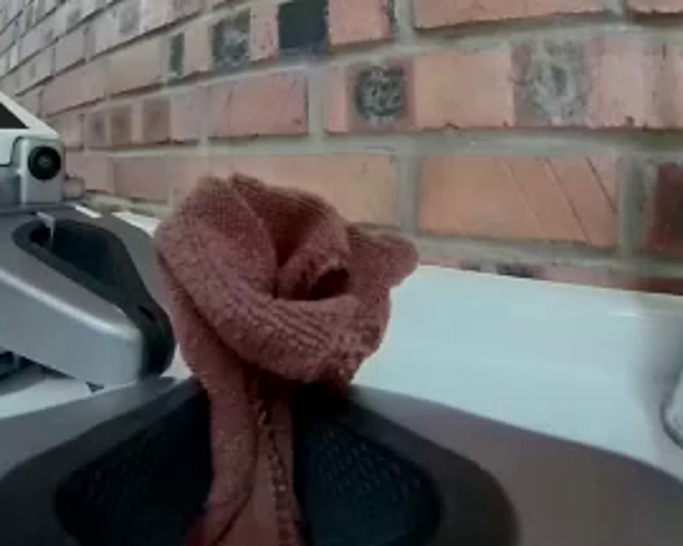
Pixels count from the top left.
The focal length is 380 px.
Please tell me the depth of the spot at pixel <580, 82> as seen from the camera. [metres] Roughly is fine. Its depth is about 0.18 metres.
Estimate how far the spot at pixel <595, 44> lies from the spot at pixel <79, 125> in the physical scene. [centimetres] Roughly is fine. Somewhere around 57 centimetres.
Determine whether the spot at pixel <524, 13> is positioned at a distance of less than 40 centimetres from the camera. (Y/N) Y
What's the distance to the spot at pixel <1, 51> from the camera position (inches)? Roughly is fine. About 22 inches from the camera.
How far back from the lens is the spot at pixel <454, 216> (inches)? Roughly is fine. Around 9 inches.
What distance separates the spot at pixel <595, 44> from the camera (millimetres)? About 167 millimetres from the camera.
